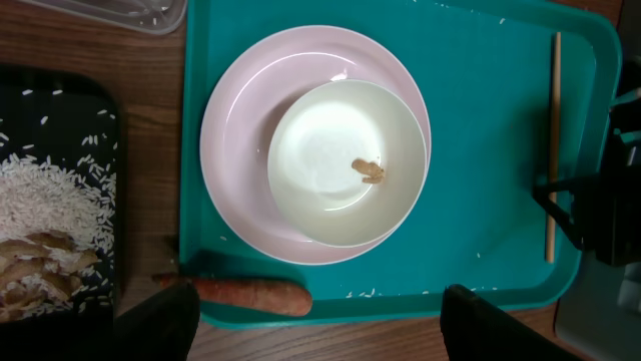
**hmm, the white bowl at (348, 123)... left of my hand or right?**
Right.

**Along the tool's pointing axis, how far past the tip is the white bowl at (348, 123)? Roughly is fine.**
19cm.

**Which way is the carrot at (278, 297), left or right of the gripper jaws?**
Left.

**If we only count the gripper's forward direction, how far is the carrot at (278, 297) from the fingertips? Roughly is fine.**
12cm.

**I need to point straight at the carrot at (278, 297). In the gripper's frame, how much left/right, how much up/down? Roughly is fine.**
Left 3cm; down 12cm.

